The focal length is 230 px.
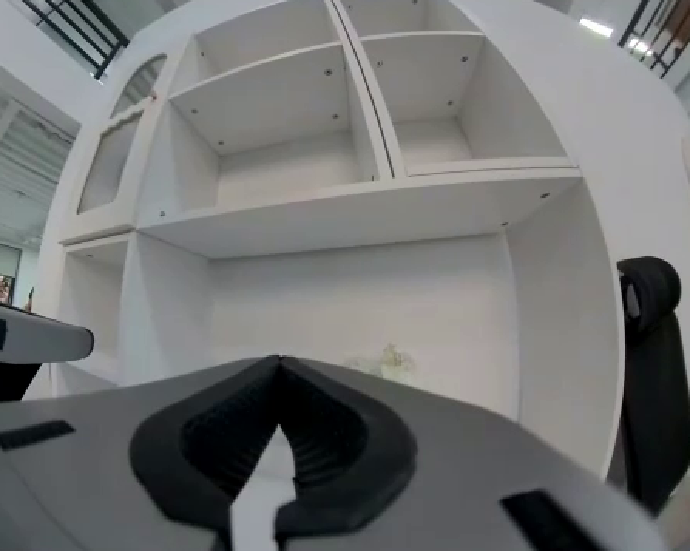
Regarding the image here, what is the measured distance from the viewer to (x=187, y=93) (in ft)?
1.077

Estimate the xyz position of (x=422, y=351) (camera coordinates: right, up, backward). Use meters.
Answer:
(0.158, -0.152, -0.478)

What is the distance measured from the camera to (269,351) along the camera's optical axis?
1.618 ft

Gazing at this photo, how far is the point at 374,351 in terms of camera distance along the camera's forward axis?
1.586 ft

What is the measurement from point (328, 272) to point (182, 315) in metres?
0.323

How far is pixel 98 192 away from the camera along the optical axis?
0.967ft

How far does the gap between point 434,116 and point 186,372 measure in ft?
2.775

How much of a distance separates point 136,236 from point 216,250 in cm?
17.8

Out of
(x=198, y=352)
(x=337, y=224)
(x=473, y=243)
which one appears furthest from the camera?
(x=473, y=243)

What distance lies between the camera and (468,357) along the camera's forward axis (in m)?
0.469

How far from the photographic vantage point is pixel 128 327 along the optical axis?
26.6 centimetres

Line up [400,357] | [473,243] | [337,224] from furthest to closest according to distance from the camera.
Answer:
1. [473,243]
2. [337,224]
3. [400,357]

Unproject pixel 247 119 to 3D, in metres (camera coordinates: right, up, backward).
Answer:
(-0.219, 0.377, -0.452)

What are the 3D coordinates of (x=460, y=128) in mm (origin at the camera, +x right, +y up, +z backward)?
(319, 364, -534)

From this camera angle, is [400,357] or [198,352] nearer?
[400,357]

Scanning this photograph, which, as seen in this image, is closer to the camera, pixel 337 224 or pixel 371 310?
pixel 337 224

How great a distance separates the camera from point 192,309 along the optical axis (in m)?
0.434

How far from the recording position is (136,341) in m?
0.279

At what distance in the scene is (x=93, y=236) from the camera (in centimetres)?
28.1

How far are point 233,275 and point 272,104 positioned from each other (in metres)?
0.419

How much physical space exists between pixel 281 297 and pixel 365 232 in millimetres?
235

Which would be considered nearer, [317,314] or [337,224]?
[337,224]

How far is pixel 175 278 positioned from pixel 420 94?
2.226ft
